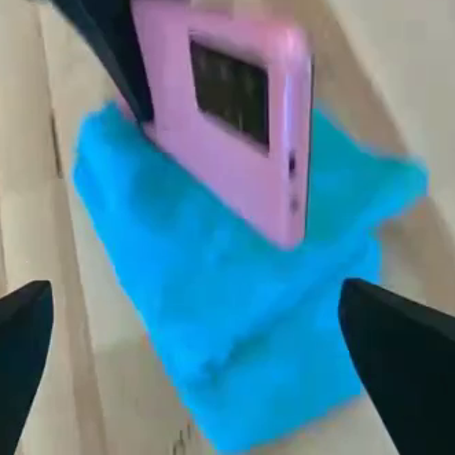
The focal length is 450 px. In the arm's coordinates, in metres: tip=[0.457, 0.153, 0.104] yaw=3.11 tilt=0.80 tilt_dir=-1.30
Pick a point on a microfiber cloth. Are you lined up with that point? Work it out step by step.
Microfiber cloth: at (234, 298)
Where the gripper would land if lowered straight down: (249, 350)
Gap right in the image ~ -0.005 m
Gap up in the image ~ 0.022 m
Image right, in the arm's axes = (cos(yaw), sin(yaw)) = (cos(3.11), sin(3.11)) = (-1.000, 0.032)
Image up, in the arm's axes = (-sin(yaw), cos(yaw)) = (-0.032, -1.000)
Move = gap right * image right + gap up * image up = -0.005 * (-1.000, 0.032) + 0.022 * (-0.032, -1.000) = (0.004, -0.022) m
Target = tip + move = (0.457, 0.153) + (0.004, -0.022) = (0.461, 0.131) m
Length of the move = sqrt(0.004**2 + (-0.022)**2) = 0.022 m
Lined up (within 0.02 m)? 0.022 >= 0.02, so no
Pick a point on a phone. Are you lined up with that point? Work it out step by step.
Phone: at (227, 61)
Where the gripper would land if lowered straight down: (249, 350)
Gap right in the image ~ 0.011 m, after correcting for the viewing angle (in raw pixels, the point is left of the landing spot)
Gap up in the image ~ 0.049 m
Image right, in the arm's axes = (cos(yaw), sin(yaw)) = (cos(3.11), sin(3.11)) = (-1.000, 0.032)
Image up, in the arm's axes = (-sin(yaw), cos(yaw)) = (-0.032, -1.000)
Move = gap right * image right + gap up * image up = 0.011 * (-1.000, 0.032) + 0.049 * (-0.032, -1.000) = (-0.013, -0.049) m
Target = tip + move = (0.457, 0.153) + (-0.013, -0.049) = (0.444, 0.104) m
Length of the move = sqrt((-0.013)**2 + (-0.049)**2) = 0.051 m
Lined up (within 0.02 m)? 0.051 >= 0.02, so no
